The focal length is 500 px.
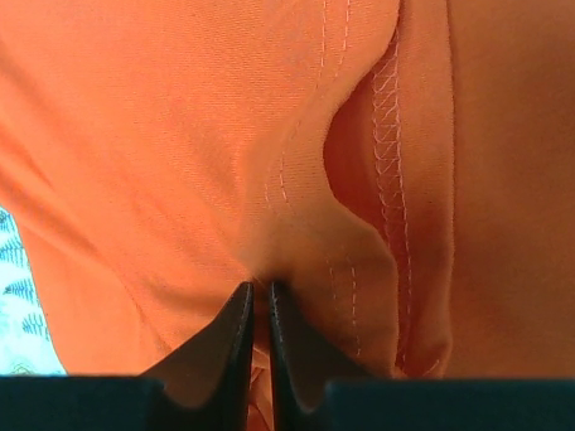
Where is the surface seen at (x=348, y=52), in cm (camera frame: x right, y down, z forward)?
(1.4, -3.8, 11.7)

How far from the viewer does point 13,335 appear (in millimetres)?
258

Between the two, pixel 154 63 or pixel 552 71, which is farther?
pixel 154 63

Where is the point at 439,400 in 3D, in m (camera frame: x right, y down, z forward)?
(0.010, 0.012, 0.033)

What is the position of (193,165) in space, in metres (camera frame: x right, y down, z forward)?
(-0.028, -0.015, 0.147)

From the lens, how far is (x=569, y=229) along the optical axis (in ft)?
0.34

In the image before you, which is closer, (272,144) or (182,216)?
(272,144)

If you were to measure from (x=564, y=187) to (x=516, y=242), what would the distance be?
0.048 ft

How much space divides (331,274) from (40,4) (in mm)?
140

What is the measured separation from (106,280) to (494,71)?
0.468 ft

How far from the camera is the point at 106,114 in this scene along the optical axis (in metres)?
0.16

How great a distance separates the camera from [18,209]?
201mm

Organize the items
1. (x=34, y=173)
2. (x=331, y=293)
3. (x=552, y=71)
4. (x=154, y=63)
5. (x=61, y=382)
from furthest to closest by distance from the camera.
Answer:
(x=34, y=173)
(x=154, y=63)
(x=331, y=293)
(x=552, y=71)
(x=61, y=382)

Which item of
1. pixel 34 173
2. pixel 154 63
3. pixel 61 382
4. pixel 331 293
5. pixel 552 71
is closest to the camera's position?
pixel 61 382

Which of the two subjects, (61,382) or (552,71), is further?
(552,71)

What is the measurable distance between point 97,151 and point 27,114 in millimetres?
38

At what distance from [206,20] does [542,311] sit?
11.3 centimetres

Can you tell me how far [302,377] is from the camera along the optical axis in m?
0.08

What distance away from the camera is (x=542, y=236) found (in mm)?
106

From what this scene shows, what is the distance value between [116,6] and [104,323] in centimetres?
11.2

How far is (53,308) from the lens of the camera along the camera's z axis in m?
0.20

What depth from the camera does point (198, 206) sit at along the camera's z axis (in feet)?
0.49

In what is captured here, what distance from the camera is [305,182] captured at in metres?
0.12
